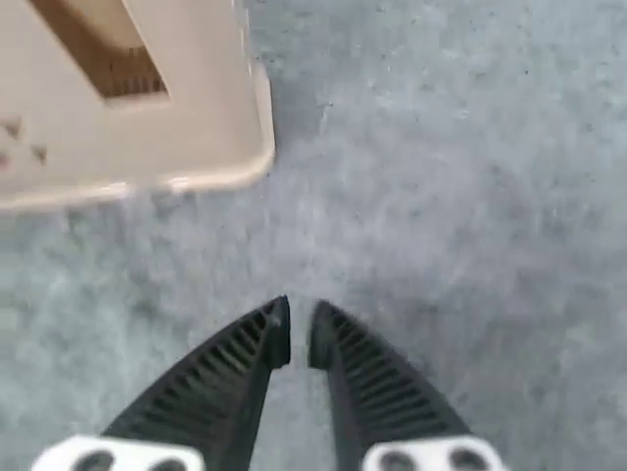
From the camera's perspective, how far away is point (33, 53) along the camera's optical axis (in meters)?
0.124

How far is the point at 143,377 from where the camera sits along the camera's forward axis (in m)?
0.161

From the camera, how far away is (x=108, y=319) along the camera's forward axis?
0.556 feet

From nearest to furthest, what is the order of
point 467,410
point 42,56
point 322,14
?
point 42,56, point 467,410, point 322,14

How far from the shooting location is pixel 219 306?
170 millimetres

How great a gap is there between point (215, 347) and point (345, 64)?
161mm

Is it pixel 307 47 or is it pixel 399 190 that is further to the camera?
pixel 307 47

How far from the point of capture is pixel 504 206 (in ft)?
0.594

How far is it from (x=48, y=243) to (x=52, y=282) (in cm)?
1.7

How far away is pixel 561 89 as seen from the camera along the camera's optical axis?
204 millimetres

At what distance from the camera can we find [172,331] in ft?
0.547

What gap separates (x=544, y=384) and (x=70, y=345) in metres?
0.173

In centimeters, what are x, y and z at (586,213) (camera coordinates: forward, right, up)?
(17.8, 10.6, 0.9)

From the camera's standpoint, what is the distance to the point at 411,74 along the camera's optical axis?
0.693 feet

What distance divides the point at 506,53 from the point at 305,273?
146mm

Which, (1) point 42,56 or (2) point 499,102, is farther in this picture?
(2) point 499,102

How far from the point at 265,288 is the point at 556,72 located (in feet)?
0.552

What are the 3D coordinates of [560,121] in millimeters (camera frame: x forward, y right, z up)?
(197, 105, 51)

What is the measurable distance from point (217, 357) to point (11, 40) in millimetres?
103

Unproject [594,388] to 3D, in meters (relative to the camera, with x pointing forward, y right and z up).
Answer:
(0.154, 0.094, -0.053)

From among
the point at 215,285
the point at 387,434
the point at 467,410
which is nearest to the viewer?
the point at 387,434

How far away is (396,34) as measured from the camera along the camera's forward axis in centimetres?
22.3
